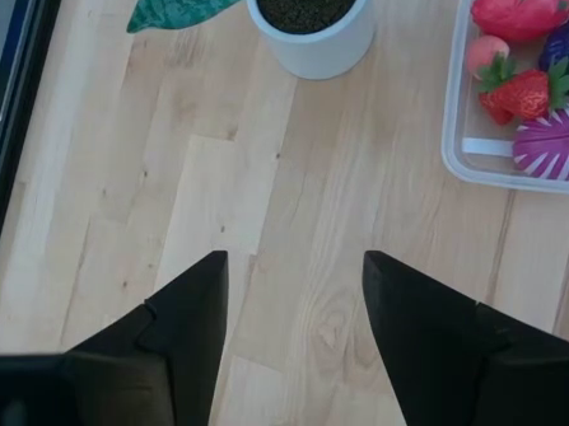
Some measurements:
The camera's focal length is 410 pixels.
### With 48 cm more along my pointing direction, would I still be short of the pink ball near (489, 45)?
no

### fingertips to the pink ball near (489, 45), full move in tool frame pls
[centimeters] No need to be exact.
right: 16 cm; up: 6 cm; forward: 23 cm

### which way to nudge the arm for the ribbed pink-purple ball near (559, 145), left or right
right

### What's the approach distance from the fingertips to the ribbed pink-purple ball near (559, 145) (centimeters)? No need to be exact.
18 cm

